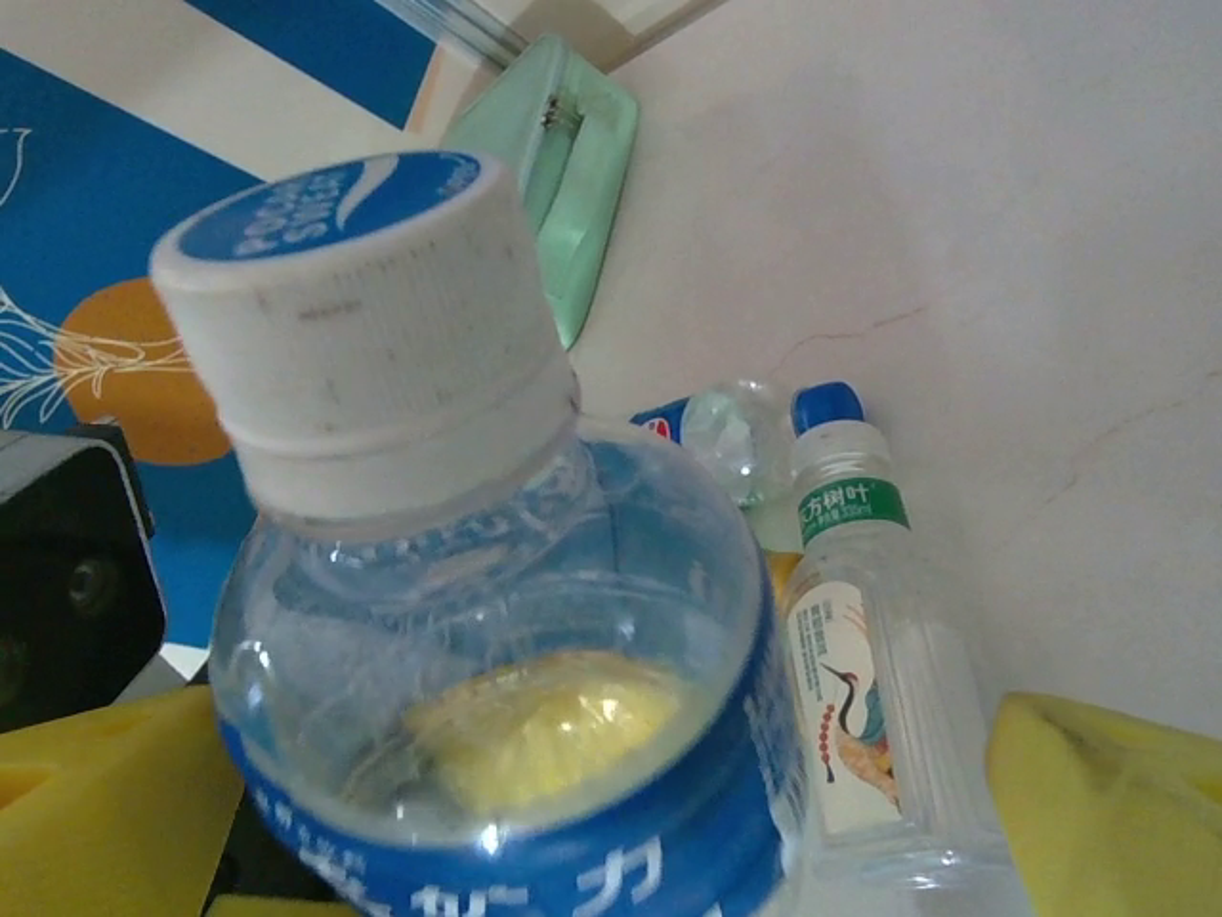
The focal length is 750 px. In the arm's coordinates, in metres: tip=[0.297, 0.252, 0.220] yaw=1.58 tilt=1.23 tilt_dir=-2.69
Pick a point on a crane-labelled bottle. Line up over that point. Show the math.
Crane-labelled bottle: pixel (869, 746)
Where the gripper would land: (1187, 835)
Error right in the picture ≈ -0.056 m
Error up in the picture ≈ 0.024 m
Picture right, in the arm's axes = (cos(yaw), sin(yaw)) = (cos(1.58), sin(1.58)) = (-0.009, 1.000)
Picture up, in the arm's axes = (-sin(yaw), cos(yaw)) = (-1.000, -0.009)
Move = error right · picture right + error up · picture up = -0.056 · (-0.009, 1.000) + 0.024 · (-1.000, -0.009) = (-0.023, -0.056) m
Goal = tip + move = (0.297, 0.252) + (-0.023, -0.056) = (0.274, 0.196) m
Length of the move = √((-0.023)² + (-0.056)²) = 0.061 m
Lined up before moving (within 0.02 m)? 0.061 ≥ 0.02, so no
